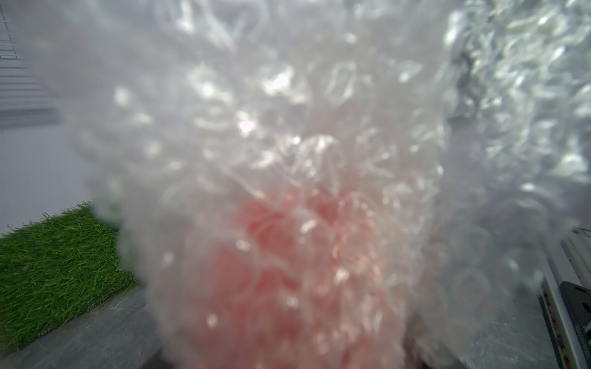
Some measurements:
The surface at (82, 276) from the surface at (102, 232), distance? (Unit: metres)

0.073

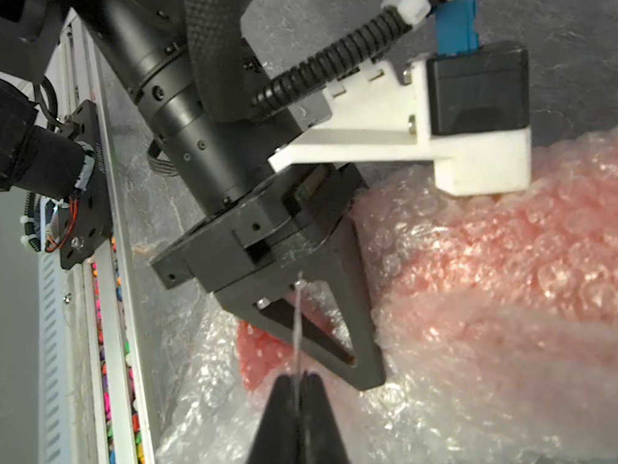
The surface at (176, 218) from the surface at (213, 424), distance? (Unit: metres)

0.196

